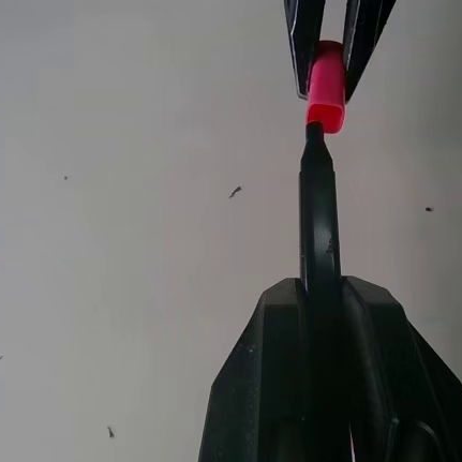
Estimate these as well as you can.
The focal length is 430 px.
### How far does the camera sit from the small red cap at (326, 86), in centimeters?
10.4 cm

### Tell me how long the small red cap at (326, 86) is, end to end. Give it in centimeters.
2.5 cm

